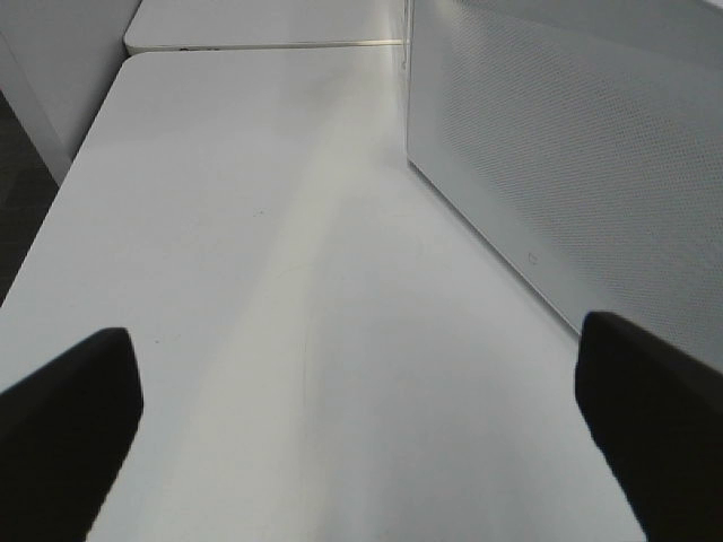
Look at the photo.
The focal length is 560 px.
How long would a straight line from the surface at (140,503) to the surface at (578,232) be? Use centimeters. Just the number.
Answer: 32.4
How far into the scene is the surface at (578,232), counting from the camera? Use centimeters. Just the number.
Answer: 36.0
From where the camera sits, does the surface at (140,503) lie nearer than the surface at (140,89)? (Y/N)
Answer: Y
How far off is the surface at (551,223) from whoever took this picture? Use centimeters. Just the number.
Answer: 38.2
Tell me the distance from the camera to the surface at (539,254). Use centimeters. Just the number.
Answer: 41.3
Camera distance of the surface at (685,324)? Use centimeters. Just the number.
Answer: 30.9
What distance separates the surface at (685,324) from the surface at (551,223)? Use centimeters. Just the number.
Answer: 10.5
